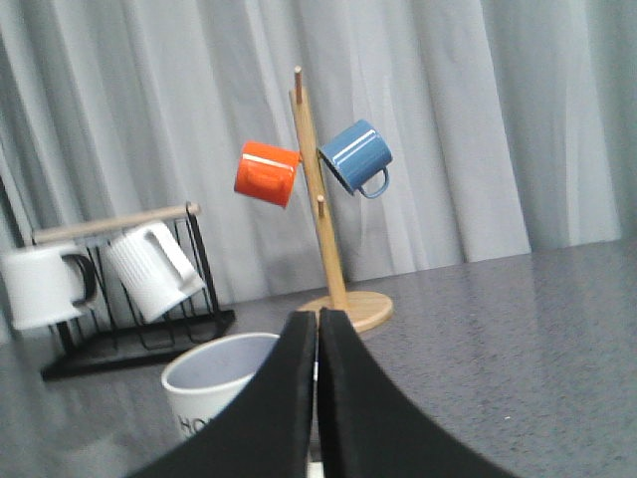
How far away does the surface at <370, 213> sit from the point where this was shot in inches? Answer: 30.5 inches
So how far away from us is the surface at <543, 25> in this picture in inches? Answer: 27.1 inches
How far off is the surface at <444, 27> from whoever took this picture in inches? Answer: 27.8 inches
